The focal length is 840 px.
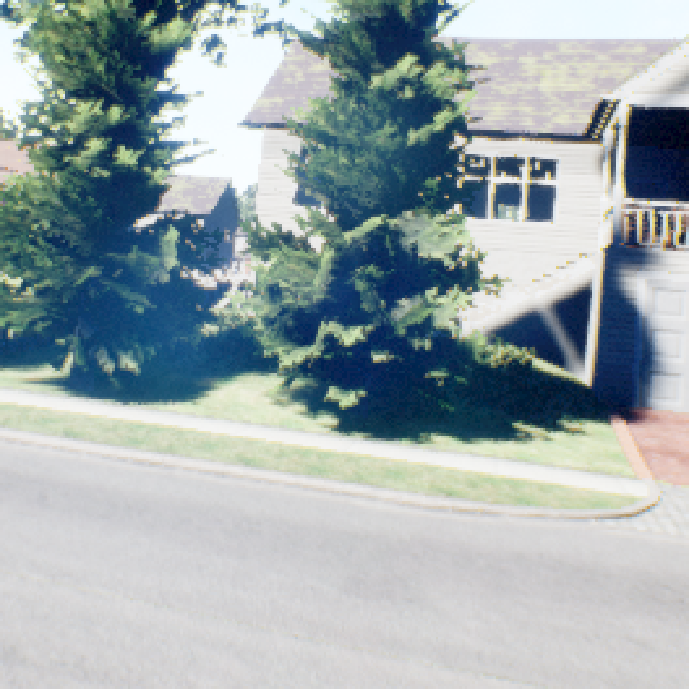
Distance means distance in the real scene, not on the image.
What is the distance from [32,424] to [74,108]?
6.71m

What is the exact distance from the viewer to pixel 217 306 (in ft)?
95.0

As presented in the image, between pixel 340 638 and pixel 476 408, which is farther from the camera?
pixel 476 408

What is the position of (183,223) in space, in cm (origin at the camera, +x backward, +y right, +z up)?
(-1705, -341, 261)

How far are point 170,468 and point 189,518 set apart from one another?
88.0 inches

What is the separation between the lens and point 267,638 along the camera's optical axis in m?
6.36

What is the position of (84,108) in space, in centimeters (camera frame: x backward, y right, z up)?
(-1468, -486, 442)

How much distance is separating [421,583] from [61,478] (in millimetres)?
4561

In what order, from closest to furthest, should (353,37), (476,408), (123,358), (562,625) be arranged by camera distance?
(562,625), (353,37), (123,358), (476,408)

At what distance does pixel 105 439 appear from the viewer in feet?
39.1

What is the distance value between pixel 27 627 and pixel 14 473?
4390 millimetres

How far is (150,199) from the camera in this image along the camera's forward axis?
1599 cm

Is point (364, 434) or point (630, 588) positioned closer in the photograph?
point (630, 588)

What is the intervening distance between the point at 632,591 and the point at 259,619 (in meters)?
3.69

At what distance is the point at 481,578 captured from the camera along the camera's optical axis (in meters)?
8.27

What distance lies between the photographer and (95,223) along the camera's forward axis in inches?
617

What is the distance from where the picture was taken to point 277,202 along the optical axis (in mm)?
25710

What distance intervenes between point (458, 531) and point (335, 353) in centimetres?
499

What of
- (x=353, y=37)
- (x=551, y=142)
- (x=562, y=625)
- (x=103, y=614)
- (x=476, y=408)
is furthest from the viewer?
(x=551, y=142)

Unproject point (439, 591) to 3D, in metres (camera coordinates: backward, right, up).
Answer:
(-7.78, 0.78, -2.06)

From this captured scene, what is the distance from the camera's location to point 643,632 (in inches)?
290

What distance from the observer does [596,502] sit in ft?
37.6

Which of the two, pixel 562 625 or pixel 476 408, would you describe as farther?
pixel 476 408
